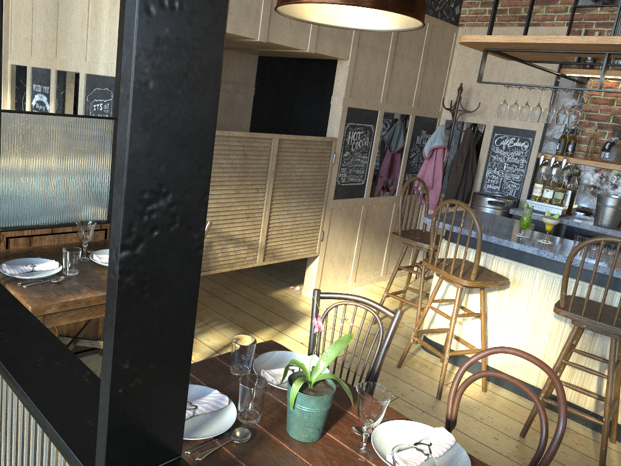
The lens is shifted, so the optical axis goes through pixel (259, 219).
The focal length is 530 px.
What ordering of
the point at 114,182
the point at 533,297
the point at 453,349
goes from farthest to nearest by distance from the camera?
the point at 453,349, the point at 533,297, the point at 114,182

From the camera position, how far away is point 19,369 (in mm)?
388

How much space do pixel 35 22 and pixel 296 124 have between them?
3009mm

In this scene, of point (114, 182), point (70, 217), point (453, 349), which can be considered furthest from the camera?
point (453, 349)

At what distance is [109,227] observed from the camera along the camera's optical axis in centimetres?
311

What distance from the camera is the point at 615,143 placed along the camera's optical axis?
4178mm

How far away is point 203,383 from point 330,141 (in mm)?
2907

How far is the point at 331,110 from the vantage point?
434cm

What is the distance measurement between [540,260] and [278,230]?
5.90ft

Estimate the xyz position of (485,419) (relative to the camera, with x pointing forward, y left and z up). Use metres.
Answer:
(3.08, -1.30, -1.15)

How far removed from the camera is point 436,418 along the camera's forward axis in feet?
9.91

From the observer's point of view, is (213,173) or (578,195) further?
(578,195)

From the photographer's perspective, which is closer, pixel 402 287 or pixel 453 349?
pixel 453 349

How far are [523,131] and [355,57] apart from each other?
1.78 metres

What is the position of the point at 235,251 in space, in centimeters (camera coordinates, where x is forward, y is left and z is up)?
(386, 17, -23)

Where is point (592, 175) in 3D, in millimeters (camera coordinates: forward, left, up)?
(4423, -2755, 360)

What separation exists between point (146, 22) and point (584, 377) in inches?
142

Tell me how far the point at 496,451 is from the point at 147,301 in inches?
121

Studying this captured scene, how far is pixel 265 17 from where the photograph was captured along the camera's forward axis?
11.5ft

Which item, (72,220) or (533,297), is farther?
(533,297)

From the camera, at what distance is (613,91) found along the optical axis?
120 inches

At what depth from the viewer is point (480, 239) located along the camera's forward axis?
3.02 m

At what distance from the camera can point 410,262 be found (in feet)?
18.6
